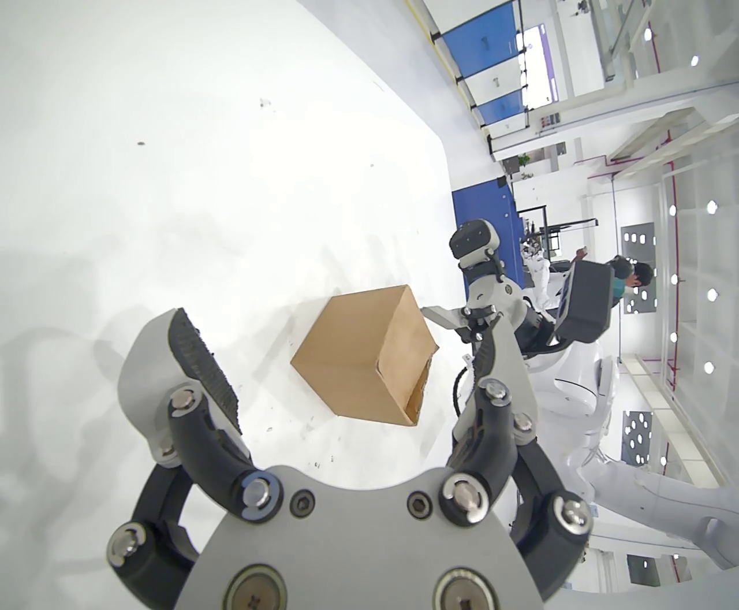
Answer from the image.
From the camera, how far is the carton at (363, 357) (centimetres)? 18.7 centimetres.
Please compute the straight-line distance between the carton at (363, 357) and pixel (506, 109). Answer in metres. 6.182 metres.
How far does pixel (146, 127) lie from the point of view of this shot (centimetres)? 14.2 centimetres.
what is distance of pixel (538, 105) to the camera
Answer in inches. 187.7 inches.
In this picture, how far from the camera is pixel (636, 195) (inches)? 197.4 inches.
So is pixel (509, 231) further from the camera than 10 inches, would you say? Yep.
